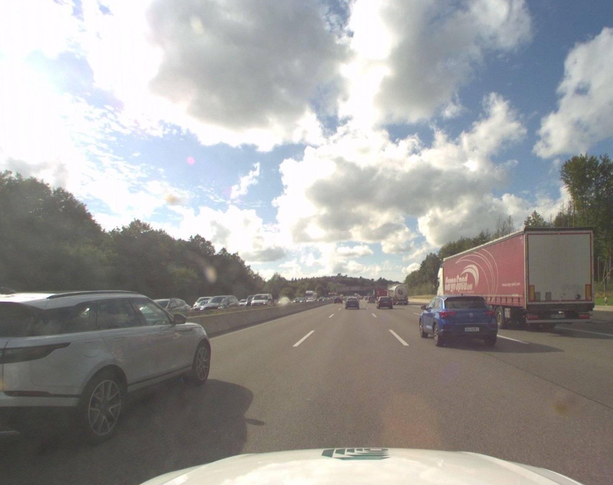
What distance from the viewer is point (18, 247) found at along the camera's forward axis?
46.4m

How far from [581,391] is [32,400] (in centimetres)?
685

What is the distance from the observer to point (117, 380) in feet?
15.5

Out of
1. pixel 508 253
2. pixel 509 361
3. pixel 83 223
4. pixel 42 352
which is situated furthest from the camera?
pixel 83 223

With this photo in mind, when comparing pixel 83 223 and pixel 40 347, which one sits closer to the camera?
pixel 40 347

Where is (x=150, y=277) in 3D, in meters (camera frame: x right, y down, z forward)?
(-24.39, 5.85, 67.77)

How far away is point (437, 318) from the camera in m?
10.1

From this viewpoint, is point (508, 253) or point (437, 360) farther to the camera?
point (508, 253)

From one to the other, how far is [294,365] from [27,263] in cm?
4806

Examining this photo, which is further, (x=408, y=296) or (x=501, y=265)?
(x=408, y=296)

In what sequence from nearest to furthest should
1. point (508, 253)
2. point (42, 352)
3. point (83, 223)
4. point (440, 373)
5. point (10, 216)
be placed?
point (42, 352) → point (440, 373) → point (508, 253) → point (10, 216) → point (83, 223)

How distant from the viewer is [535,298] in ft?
43.5

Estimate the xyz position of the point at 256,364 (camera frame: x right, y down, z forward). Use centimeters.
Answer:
(-109, 275, 909)

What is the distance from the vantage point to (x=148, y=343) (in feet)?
18.0

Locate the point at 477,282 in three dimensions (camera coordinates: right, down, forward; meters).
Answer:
(8.91, 2.03, 20.05)

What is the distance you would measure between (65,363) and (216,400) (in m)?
2.45

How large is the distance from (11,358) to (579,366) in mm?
9013

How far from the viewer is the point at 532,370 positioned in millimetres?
7236

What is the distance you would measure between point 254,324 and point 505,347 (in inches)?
640

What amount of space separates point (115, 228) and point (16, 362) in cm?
7038

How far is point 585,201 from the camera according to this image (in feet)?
233

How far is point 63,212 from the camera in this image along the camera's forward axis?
50668mm

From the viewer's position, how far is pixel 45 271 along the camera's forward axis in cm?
5158
